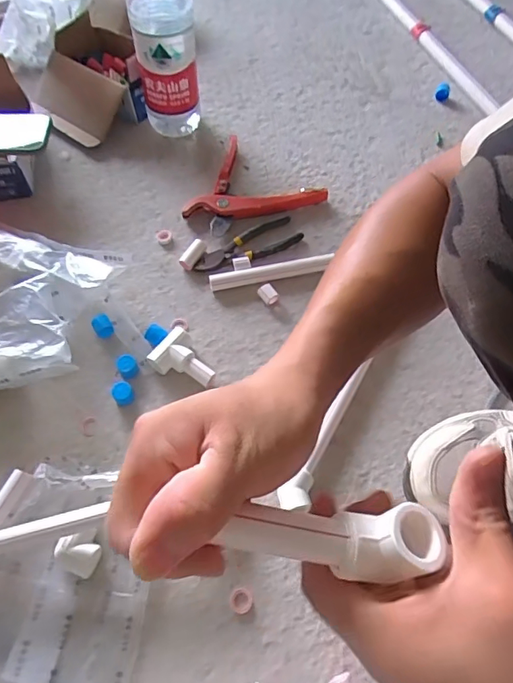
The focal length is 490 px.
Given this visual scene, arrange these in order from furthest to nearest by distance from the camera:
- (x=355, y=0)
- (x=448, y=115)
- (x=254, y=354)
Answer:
(x=355, y=0) > (x=448, y=115) > (x=254, y=354)

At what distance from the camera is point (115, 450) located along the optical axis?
55.6 cm

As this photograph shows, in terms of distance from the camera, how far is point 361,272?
31.8 cm

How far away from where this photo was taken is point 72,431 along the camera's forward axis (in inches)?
22.12

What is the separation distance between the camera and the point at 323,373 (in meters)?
0.28

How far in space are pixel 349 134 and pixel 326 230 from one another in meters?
0.22

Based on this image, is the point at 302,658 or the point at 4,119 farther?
the point at 4,119

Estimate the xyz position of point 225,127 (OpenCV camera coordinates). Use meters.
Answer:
(-0.053, -0.365, 0.801)

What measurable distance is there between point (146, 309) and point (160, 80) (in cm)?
34.1

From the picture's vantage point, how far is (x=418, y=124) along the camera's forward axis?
2.670 feet

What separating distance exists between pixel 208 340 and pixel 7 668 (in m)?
0.37

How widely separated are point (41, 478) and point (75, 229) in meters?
0.35

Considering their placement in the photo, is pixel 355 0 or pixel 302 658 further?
pixel 355 0

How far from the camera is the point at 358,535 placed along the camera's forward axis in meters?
0.23

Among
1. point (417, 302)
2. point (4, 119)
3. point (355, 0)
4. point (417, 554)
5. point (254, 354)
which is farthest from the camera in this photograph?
point (355, 0)

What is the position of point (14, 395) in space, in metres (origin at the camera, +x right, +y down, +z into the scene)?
(-0.279, 0.061, 0.567)

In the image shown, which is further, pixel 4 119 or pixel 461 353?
pixel 4 119

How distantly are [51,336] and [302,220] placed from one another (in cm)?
38.0

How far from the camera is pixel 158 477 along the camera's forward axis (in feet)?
0.71

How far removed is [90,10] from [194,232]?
469mm

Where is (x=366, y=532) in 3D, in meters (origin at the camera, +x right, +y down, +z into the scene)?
(0.051, 0.088, 0.234)

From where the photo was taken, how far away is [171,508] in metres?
0.20

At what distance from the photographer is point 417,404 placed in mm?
584
